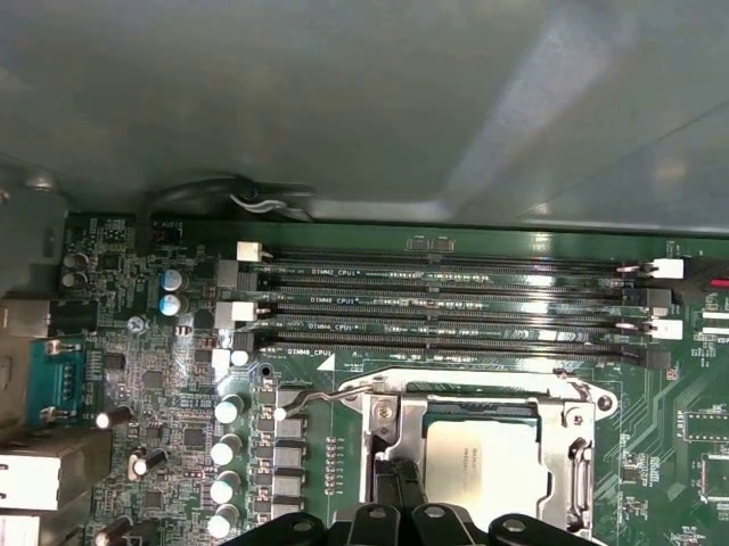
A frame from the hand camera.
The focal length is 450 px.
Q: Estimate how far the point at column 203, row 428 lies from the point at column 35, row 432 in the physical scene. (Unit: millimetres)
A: 57
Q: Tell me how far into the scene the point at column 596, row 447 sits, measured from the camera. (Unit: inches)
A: 6.5
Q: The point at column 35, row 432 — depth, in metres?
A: 0.158
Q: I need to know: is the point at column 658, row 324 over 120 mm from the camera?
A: yes
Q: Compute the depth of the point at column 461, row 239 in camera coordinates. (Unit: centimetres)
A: 16.8
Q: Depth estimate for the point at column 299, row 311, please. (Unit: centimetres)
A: 16.7
